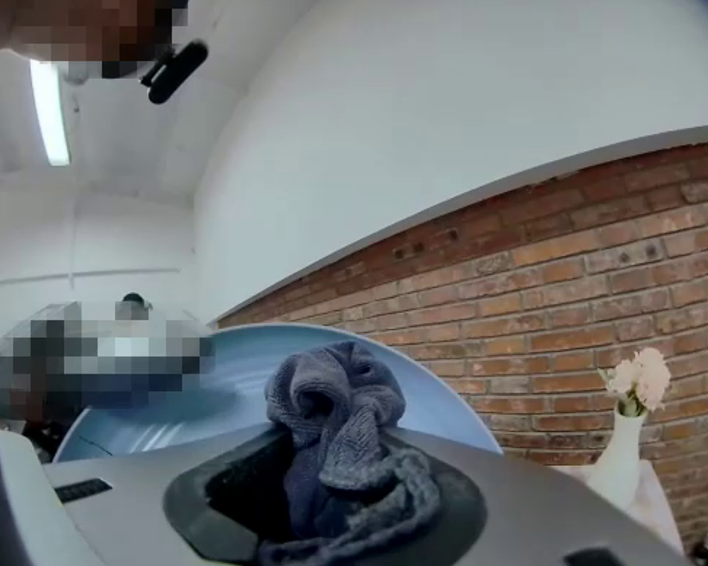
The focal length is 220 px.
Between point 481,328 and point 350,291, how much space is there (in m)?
0.566

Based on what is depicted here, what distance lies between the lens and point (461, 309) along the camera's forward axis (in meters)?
0.700

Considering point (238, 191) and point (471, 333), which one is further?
point (238, 191)

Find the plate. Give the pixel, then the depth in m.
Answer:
(220,390), 0.120 m

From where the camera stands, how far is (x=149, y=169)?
2.014 metres

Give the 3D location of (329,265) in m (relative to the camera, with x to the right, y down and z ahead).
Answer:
(-0.120, -0.089, 1.107)

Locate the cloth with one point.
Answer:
[337, 432]

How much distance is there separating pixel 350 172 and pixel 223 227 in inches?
58.74

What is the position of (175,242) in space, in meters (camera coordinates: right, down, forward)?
(-2.503, -0.657, 2.541)

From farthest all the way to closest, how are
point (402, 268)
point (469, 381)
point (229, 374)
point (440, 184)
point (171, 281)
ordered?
point (171, 281), point (402, 268), point (469, 381), point (440, 184), point (229, 374)

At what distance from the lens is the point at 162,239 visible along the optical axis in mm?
2397

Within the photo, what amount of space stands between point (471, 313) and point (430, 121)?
596 millimetres

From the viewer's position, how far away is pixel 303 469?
74 mm

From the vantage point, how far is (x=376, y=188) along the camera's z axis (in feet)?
2.358

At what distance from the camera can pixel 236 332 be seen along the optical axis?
128 mm

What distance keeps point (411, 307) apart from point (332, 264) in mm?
461

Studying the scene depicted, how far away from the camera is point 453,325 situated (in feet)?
2.338

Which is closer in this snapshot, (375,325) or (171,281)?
(375,325)

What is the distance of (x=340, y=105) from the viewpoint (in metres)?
0.808
